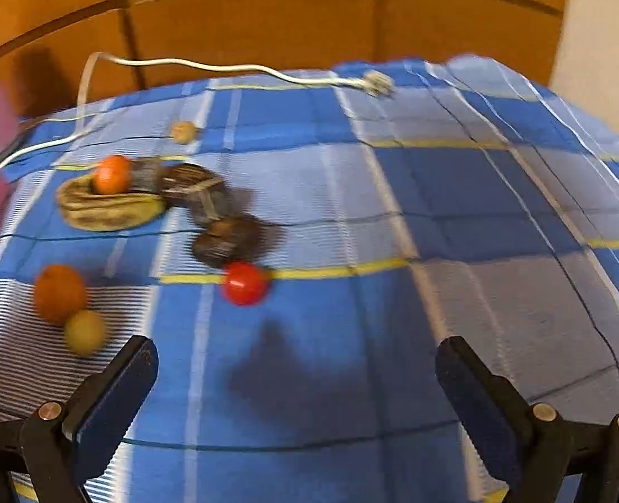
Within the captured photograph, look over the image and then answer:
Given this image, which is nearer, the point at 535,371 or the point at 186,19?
the point at 535,371

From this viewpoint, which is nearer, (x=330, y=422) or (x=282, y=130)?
(x=330, y=422)

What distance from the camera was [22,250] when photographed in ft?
0.734

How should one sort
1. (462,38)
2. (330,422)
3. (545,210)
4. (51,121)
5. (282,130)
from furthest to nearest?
1. (462,38)
2. (51,121)
3. (282,130)
4. (545,210)
5. (330,422)

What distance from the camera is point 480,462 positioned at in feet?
0.429

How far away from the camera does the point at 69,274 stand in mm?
180

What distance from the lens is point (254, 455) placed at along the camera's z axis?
0.140 metres

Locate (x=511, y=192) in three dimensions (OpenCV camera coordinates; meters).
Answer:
(0.189, -0.053, 0.278)

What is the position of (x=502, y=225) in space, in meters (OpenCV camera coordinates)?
(0.157, -0.020, 0.249)

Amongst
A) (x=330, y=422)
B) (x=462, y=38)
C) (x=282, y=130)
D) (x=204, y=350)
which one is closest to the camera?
(x=330, y=422)

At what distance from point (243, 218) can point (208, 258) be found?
3.3 cm

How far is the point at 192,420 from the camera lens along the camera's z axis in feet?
0.494

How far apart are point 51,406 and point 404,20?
58.4 cm

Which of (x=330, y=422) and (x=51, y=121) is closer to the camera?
(x=330, y=422)

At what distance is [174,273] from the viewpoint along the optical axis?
0.219m

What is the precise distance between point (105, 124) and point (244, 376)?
38.8 centimetres

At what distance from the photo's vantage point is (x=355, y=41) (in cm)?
45.7

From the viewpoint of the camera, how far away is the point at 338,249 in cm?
23.3

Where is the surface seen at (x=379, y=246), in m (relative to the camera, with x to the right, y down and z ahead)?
(0.048, -0.003, 0.233)

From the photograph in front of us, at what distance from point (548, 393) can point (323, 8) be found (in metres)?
0.524

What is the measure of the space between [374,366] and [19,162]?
0.478 metres

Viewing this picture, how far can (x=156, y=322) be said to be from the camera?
0.628 ft

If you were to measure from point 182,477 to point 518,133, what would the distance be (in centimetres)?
46.3
